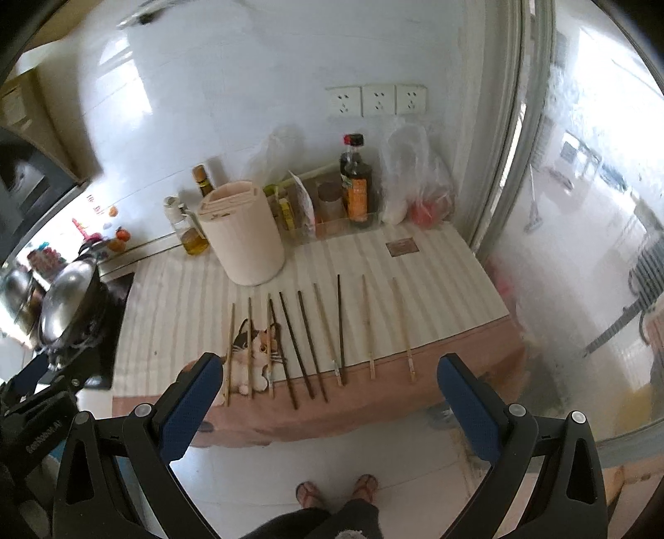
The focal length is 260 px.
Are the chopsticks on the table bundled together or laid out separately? They are laid out separately in a row.
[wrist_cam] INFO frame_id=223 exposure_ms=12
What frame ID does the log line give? The log line gives frame ID 223.
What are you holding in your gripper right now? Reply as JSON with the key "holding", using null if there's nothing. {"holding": null}
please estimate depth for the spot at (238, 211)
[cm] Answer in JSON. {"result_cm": 43.7}
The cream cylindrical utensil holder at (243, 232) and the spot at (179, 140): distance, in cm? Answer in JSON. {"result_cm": 32.1}
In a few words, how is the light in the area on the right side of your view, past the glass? Very bright, washed out
